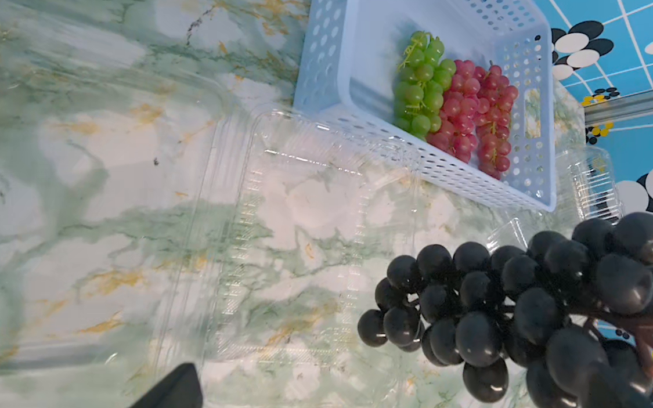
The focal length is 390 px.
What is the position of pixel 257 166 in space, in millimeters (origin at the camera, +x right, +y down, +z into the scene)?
(-49, -29, 305)

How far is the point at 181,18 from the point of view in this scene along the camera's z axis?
27.6cm

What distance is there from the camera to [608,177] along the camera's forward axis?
779 mm

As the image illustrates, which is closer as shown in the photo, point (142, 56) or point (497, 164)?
point (142, 56)

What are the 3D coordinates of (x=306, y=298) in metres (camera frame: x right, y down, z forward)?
(-0.013, 0.068, 0.324)

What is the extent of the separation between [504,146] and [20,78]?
1.538ft

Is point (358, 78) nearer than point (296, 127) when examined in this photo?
No

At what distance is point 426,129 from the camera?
1.226ft

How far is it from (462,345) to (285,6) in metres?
0.287

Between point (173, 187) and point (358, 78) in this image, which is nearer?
point (173, 187)

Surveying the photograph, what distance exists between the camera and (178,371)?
0.336 ft

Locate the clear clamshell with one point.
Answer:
[291,252]

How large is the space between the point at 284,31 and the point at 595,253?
0.279m

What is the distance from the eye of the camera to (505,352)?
14.9 centimetres

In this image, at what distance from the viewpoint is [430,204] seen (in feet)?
1.401

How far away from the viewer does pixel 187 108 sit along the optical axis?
0.905 ft

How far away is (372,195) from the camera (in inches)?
14.71

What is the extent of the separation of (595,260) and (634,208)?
80.6 centimetres
